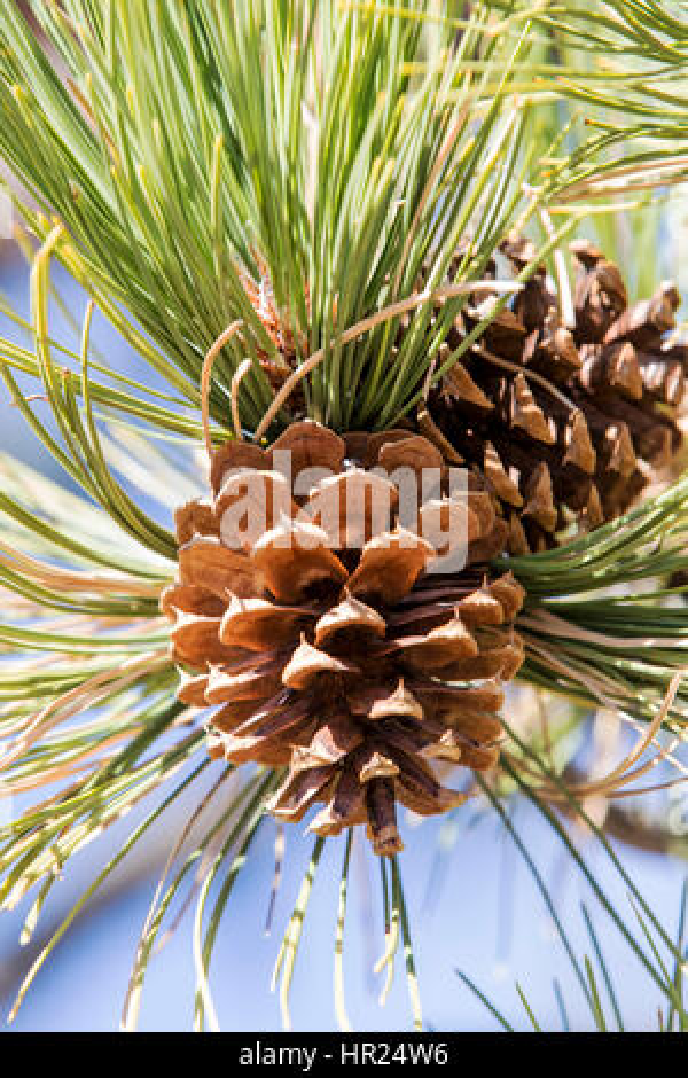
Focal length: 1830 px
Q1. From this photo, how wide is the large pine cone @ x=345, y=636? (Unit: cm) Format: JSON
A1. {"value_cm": 7.2}

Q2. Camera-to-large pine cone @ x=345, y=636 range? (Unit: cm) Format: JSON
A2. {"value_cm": 37.8}

